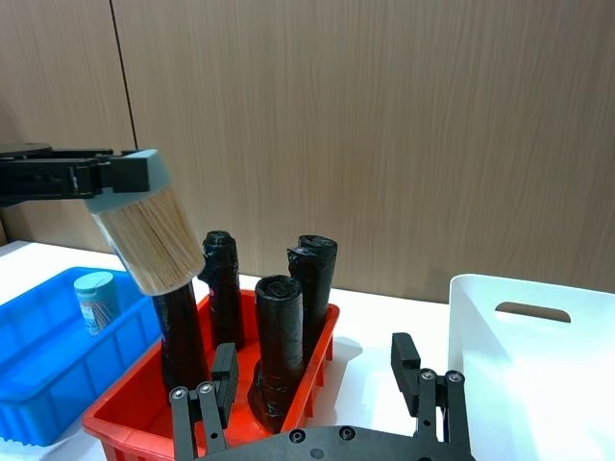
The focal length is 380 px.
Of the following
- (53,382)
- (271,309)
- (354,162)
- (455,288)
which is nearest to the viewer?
(271,309)

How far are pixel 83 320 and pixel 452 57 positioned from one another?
644 mm

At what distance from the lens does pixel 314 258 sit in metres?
0.42

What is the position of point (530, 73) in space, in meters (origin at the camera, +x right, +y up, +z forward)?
(0.277, 0.194, 0.461)

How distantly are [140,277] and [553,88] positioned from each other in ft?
1.66

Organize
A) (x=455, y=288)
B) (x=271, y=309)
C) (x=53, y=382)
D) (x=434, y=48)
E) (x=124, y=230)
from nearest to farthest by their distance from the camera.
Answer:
1. (x=124, y=230)
2. (x=271, y=309)
3. (x=53, y=382)
4. (x=455, y=288)
5. (x=434, y=48)

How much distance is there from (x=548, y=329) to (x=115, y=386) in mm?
470

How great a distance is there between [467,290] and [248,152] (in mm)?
389

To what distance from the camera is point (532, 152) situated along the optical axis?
0.49 meters

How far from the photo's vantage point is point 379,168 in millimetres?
563

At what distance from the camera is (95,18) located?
0.61 meters

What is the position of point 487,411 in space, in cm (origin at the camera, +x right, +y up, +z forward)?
(19.8, -19.7, 40.8)

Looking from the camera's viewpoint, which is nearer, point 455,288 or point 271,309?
point 271,309

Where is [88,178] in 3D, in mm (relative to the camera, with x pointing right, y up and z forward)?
(-104, 25, 180)

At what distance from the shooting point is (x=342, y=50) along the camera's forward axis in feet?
1.71

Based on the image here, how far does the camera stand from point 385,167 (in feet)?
1.84

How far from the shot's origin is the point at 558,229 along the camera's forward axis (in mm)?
515

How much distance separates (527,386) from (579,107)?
0.34 m

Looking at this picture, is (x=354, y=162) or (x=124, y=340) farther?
(x=354, y=162)

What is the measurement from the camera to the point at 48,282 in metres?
0.54

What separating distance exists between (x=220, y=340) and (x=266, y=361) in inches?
6.07

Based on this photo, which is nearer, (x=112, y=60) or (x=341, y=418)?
(x=341, y=418)

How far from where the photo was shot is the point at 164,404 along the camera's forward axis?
16.26 inches
